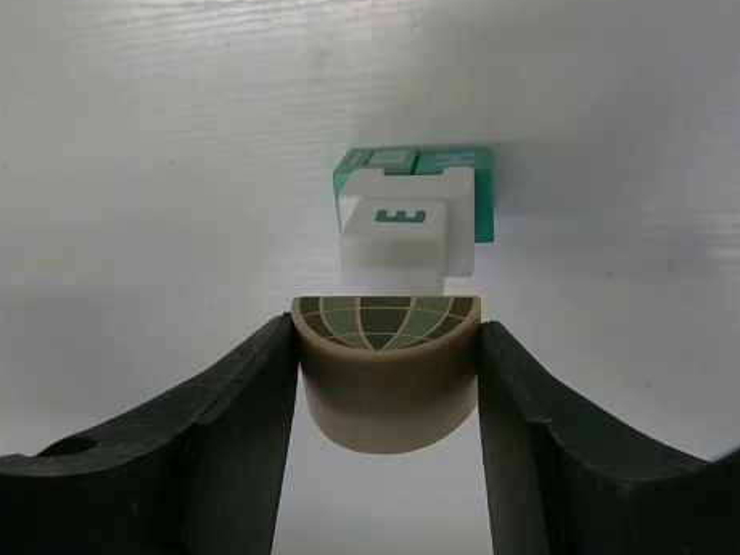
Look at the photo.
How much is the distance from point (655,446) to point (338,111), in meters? The distance is about 0.206 m.
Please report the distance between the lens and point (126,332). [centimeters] Close to 32.5 cm.
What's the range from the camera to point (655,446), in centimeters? Around 7.6 cm.
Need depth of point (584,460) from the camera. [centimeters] It's roughly 6.8 cm from the lens.
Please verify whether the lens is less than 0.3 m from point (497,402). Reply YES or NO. YES
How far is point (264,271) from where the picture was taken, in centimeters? That's 29.6 cm.
